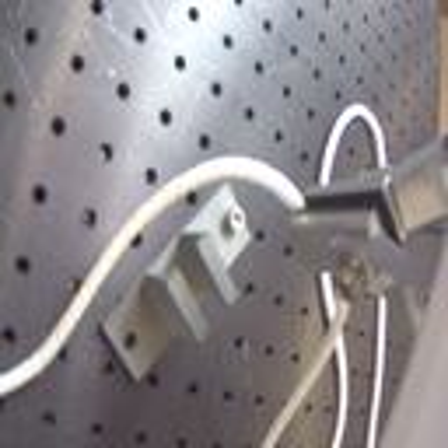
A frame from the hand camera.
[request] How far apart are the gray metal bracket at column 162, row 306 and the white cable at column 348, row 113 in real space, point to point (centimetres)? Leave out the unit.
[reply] 17.9
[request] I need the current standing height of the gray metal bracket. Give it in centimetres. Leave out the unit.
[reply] 2.9
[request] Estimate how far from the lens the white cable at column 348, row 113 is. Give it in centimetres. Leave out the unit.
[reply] 26.3
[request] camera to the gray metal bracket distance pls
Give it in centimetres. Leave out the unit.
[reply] 16.8
